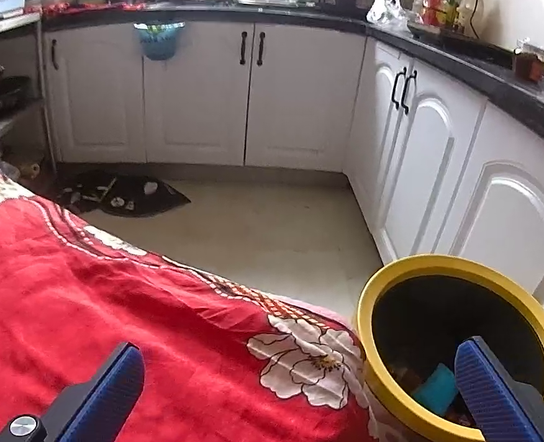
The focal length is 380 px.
which is deeper the point at (477, 79) or the red flowered cloth at pixel (47, 320)
A: the red flowered cloth at pixel (47, 320)
B: the point at (477, 79)

B

Which one is closer to the lens, the point at (260, 123) or the point at (330, 267), in this image?
A: the point at (330, 267)
B: the point at (260, 123)

A

Which lies at the greater depth: the point at (310, 316) or the point at (335, 92)?
A: the point at (310, 316)
B: the point at (335, 92)

B

Tell me the distance between the camera and the point at (433, 20).
A: 133 centimeters
B: 37 centimeters
C: 86 centimeters
D: 56 centimeters

A

Does the gap between the lens and the point at (477, 409) exceed 4 centimeters?
A: No
B: Yes

B

Work out how far the red flowered cloth at pixel (47, 320) is from the point at (477, 79).
A: 337 centimeters
B: 153 centimeters
C: 740 centimeters
D: 70 centimeters

D

